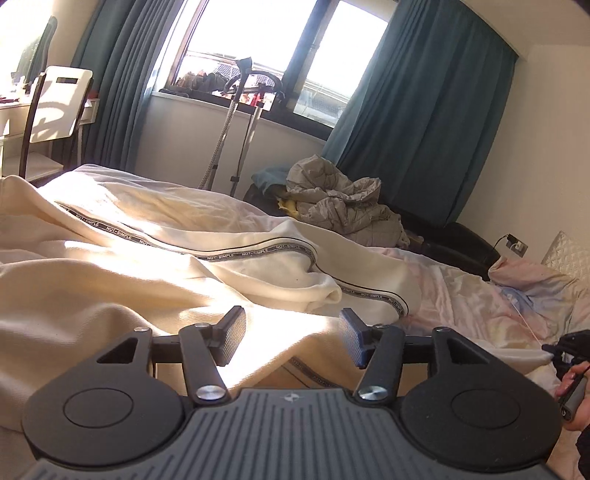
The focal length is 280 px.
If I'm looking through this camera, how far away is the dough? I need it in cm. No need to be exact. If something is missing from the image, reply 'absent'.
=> absent
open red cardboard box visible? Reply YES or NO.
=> NO
